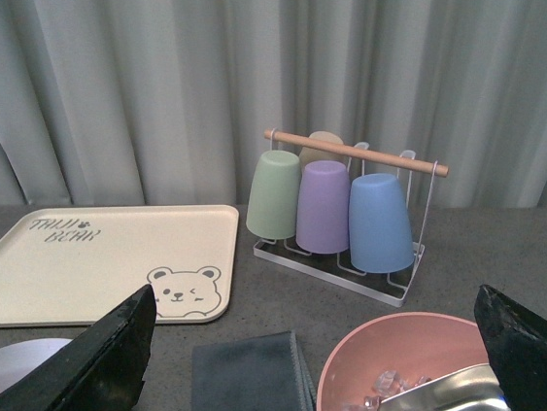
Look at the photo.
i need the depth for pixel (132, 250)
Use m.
0.620 m
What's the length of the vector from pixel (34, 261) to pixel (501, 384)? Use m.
0.665 m
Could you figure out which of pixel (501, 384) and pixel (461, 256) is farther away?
Pixel (461, 256)
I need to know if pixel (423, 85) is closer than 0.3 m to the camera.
No
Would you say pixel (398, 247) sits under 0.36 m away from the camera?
No
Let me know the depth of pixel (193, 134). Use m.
0.666 m
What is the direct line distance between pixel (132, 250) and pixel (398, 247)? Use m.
0.409 m
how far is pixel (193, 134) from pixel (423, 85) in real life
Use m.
0.395 m
